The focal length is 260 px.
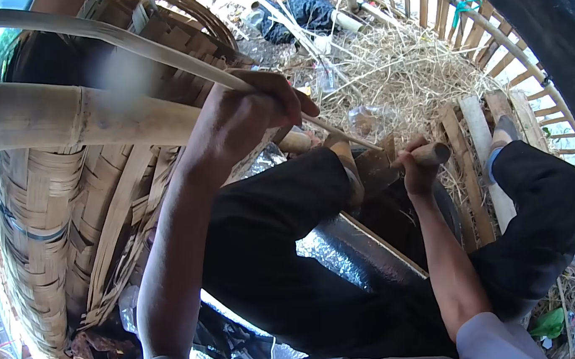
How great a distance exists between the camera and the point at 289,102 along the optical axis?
21.2cm

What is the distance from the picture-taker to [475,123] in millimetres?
634

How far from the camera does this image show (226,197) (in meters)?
0.308

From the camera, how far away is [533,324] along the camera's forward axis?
62.8 cm

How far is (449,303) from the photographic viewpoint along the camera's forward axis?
0.298 meters

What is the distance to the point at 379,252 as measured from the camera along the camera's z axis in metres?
0.507

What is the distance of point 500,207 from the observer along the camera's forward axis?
1.856 feet

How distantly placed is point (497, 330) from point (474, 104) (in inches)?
28.14

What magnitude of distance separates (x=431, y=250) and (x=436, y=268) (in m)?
0.034

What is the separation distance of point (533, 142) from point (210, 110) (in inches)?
37.47

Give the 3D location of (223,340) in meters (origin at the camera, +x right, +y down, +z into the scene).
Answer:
(-0.218, 0.476, 0.658)

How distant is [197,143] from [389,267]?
469 millimetres

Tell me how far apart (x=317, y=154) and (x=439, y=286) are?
331 millimetres

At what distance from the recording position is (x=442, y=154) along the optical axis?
307mm

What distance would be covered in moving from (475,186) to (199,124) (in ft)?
2.565

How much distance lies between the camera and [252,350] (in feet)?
1.992

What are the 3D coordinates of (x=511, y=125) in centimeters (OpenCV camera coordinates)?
(67.6, -18.8, 56.0)

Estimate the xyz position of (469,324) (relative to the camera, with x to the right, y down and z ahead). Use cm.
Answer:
(23.6, 19.5, 23.8)
